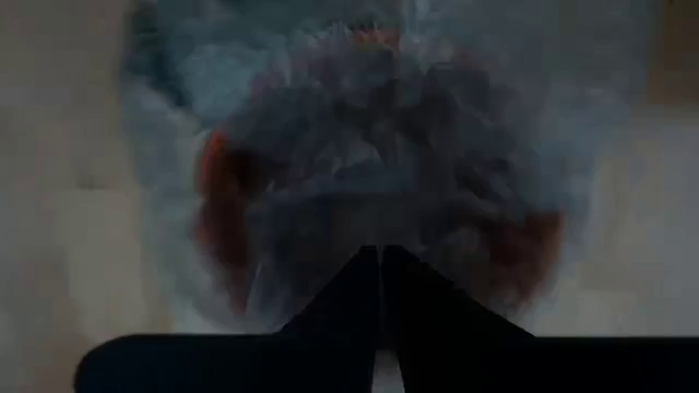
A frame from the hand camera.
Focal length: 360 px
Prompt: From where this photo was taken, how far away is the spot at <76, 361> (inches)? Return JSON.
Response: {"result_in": 8.1}

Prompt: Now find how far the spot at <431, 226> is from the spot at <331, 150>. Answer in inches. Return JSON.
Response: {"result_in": 1.9}

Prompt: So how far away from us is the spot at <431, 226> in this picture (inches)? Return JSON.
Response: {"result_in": 5.4}

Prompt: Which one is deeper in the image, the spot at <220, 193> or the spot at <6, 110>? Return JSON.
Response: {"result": "spot at <6, 110>"}

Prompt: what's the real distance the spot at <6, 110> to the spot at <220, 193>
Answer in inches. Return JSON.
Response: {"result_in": 4.9}

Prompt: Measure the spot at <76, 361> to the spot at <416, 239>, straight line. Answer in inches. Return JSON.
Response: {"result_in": 8.4}

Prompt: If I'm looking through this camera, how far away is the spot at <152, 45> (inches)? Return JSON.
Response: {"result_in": 6.1}

